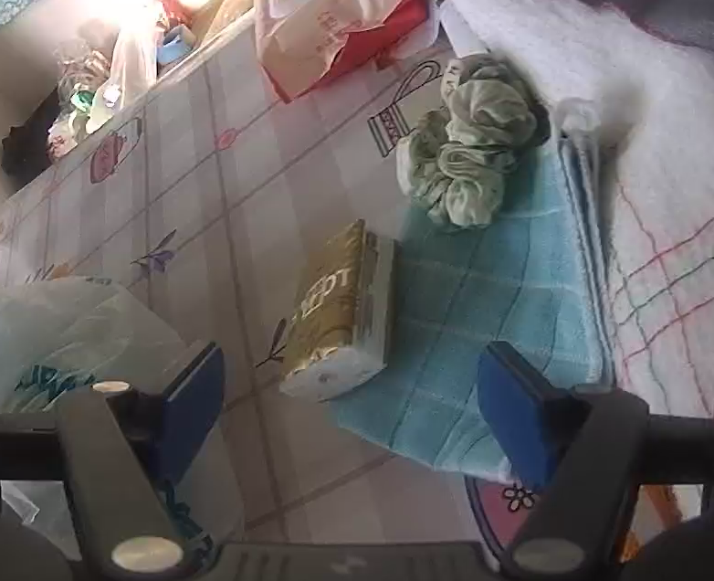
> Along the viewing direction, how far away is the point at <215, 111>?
21.3 inches.
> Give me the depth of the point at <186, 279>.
18.0 inches.
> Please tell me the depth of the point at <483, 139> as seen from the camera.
11.0 inches.
